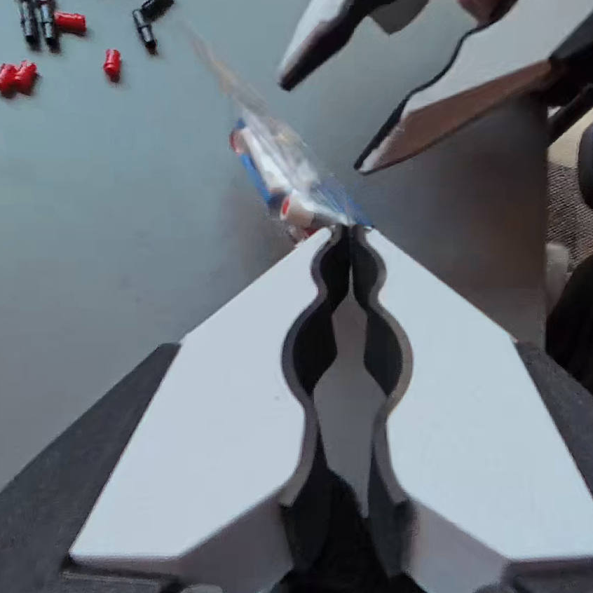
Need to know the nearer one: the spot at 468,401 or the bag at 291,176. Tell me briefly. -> The spot at 468,401.
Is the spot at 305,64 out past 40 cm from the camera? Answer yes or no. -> No
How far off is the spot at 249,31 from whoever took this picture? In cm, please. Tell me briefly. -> That's 24.6 cm.
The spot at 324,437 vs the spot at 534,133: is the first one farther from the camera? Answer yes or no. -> No
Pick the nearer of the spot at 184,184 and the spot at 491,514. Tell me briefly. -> The spot at 491,514 is nearer the lens.
